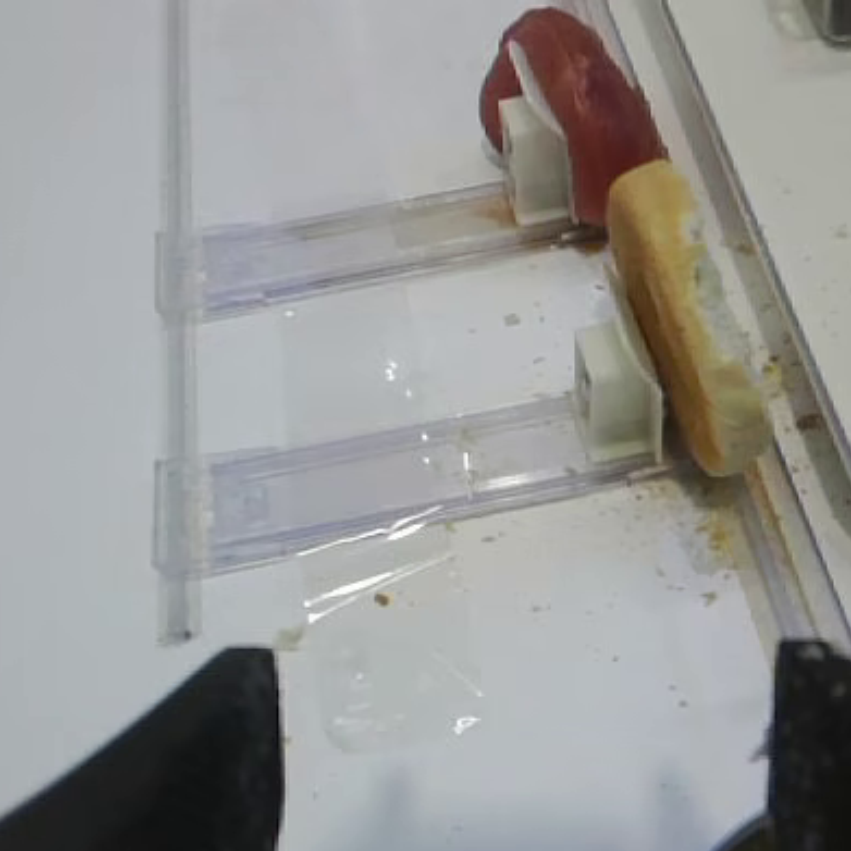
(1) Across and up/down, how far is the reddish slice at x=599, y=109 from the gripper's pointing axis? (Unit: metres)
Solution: 0.03 m to the right / 0.05 m up.
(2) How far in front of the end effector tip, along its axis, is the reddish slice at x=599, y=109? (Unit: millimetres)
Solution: Around 254 mm.
